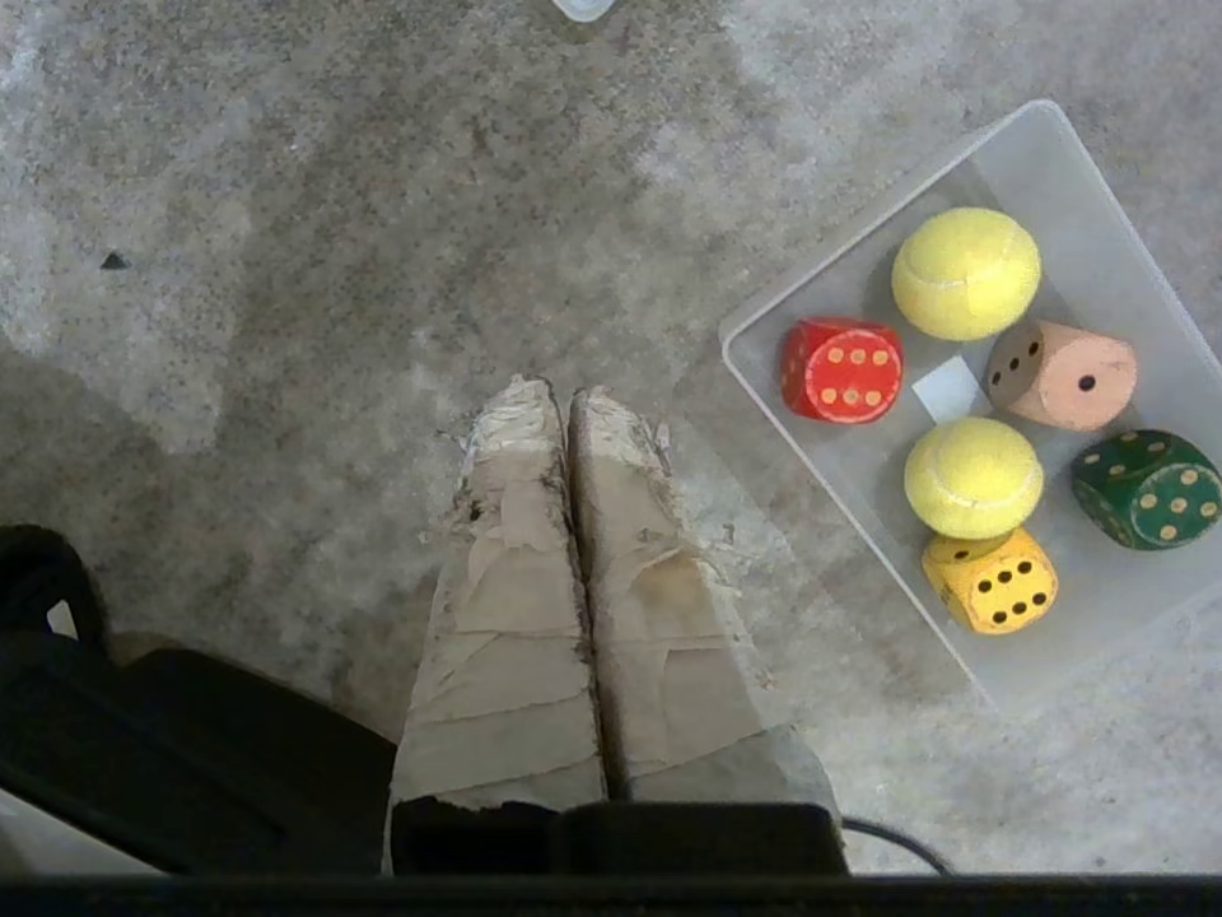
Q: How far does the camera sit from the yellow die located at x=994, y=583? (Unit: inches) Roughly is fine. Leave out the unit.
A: 17
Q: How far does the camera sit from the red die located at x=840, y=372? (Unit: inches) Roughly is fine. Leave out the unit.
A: 16
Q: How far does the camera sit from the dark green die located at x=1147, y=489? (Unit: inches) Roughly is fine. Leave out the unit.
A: 16
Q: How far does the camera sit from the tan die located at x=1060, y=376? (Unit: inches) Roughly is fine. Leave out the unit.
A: 16
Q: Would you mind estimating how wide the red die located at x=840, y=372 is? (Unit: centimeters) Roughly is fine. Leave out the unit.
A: 6
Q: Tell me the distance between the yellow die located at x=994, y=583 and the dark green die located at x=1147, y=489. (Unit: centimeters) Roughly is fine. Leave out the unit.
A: 9
